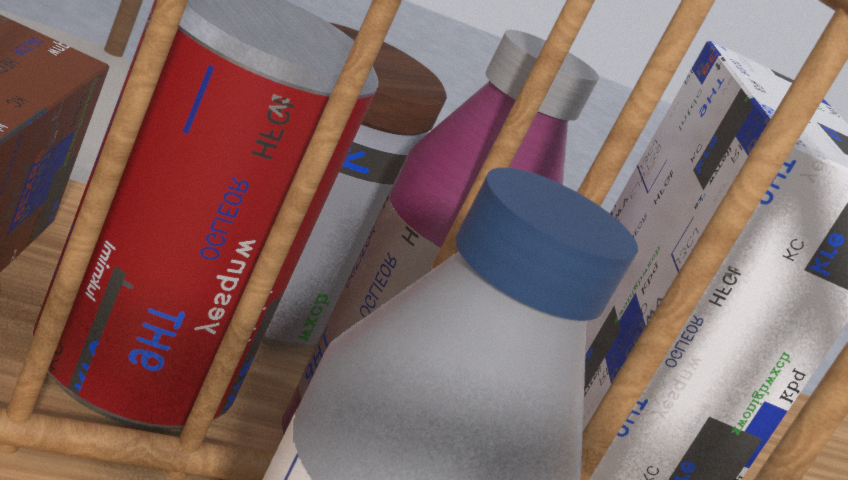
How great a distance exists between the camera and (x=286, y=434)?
23.4 centimetres

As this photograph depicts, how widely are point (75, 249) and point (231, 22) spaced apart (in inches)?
2.87

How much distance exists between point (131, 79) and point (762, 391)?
16.8 cm

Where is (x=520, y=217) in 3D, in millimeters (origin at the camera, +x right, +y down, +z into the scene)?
(16, -4, 203)

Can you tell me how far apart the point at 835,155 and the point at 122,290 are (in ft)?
0.627

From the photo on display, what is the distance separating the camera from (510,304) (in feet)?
0.685

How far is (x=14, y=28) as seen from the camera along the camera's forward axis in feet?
1.340

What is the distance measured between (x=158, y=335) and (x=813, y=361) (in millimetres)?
176

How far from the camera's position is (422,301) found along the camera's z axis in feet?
0.712

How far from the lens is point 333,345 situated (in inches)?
9.05

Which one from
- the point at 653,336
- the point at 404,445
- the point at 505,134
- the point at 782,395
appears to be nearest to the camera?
the point at 404,445

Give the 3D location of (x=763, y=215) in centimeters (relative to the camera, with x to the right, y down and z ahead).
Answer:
(7.7, -0.6, 27.5)

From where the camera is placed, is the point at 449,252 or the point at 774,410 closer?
the point at 774,410

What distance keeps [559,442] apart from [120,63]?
1.625 m

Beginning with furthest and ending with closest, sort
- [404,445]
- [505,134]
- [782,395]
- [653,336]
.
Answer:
[505,134] > [782,395] > [653,336] > [404,445]

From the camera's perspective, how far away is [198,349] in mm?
347

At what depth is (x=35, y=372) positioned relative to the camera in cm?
31.5

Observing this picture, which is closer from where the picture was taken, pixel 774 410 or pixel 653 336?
pixel 653 336

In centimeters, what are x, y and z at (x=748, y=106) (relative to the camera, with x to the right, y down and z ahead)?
(8.0, -3.3, 29.7)

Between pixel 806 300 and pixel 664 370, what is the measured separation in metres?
0.037

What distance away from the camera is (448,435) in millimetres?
208

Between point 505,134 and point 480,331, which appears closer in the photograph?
point 480,331

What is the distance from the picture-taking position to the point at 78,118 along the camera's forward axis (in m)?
0.408
